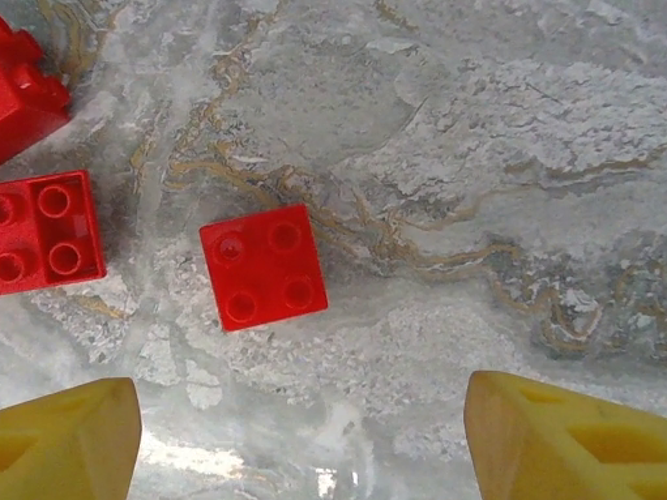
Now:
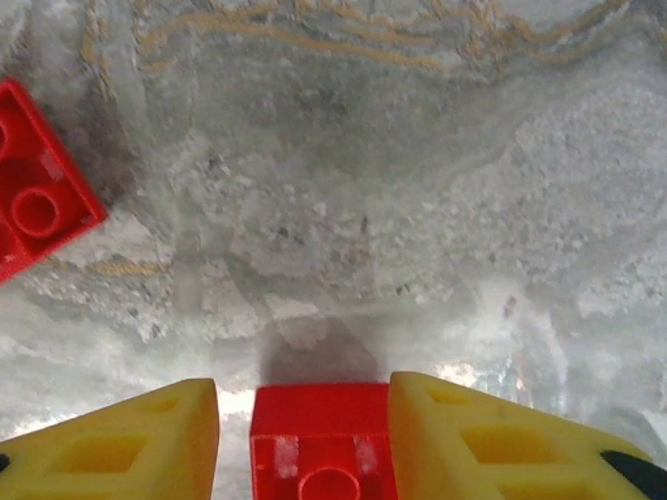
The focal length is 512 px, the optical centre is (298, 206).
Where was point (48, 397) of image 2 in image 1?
[3, 377]
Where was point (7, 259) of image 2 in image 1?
[29, 278]
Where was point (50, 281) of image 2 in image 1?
[42, 296]
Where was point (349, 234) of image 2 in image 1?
[258, 339]
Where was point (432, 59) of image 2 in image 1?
[352, 247]
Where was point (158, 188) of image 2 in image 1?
[144, 262]
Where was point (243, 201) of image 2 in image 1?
[197, 292]
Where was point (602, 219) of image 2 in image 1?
[427, 390]
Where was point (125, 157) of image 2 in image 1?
[131, 234]
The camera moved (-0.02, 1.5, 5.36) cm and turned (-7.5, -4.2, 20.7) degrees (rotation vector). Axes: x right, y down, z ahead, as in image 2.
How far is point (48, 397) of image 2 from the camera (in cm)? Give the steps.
Match in image 1: (3, 377)
Lens distortion: small
Corrected for the turn = (3, 377) rotated by (7.5, 4.2, -20.7) degrees = (123, 381)
Shift in x = 123 - 48 = 75 px
Pixels from centre = 123 - 298 = -175 px
Depth = (focal length * move right - pixels from centre * move ahead) / shift = (512 * (-0.02) - (-175) * 5.36) / 75 = (-10.24 - (-938)) / 75 = 927.76 / 75 = 12.4 cm
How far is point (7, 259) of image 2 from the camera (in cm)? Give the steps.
Match in image 1: (29, 278)
Lens distortion: small
Corrected for the turn = (29, 278) rotated by (7.5, 4.2, -20.7) degrees = (108, 290)
Shift in x = 108 - 7 = 101 px
Pixels from centre = 108 - 298 = -190 px
Depth = (focal length * move right - pixels from centre * move ahead) / shift = (512 * (-0.02) - (-190) * 5.36) / 101 = (-10.24 - (-1018.4)) / 101 = 1008.16 / 101 = 10.0 cm
